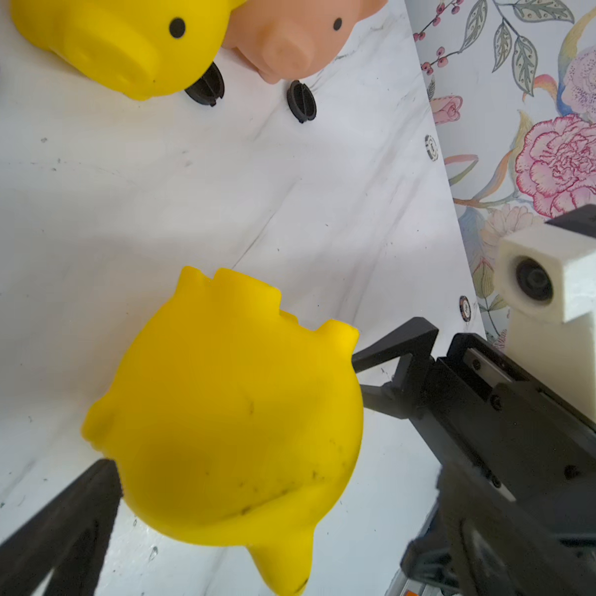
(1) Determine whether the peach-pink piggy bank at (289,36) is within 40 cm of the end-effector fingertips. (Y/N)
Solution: Y
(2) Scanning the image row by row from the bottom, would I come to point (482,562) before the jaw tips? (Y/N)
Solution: Y
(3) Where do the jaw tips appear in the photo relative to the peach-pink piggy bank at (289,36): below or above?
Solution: below
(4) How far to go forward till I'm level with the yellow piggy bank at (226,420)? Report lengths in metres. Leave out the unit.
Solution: 0.013
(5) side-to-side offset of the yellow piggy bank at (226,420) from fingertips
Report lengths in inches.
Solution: left by 0.7
